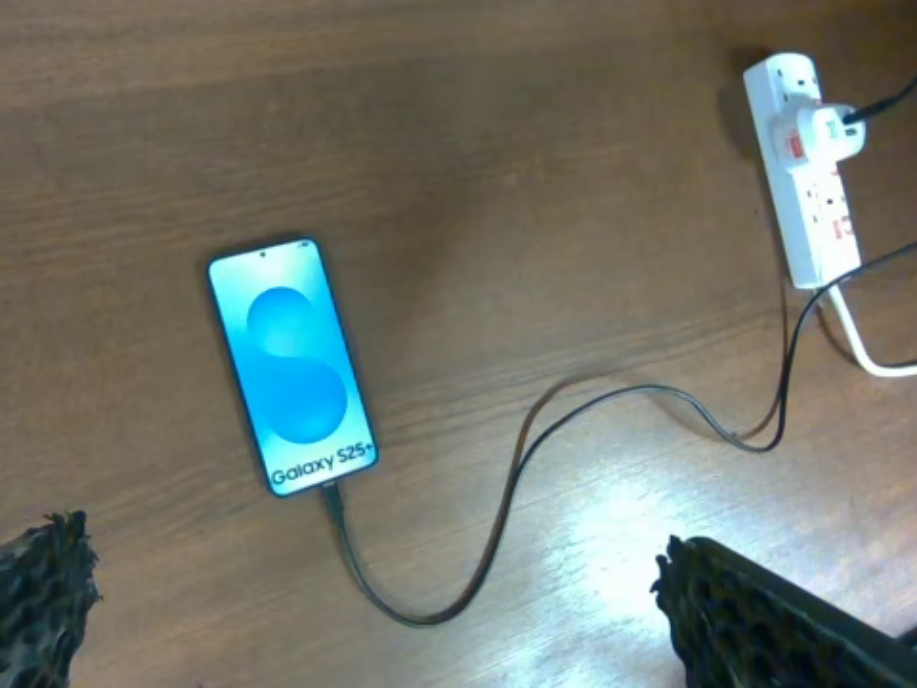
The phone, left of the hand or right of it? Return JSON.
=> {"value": "left"}
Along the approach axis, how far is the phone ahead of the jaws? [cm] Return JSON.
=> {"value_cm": 27.4}
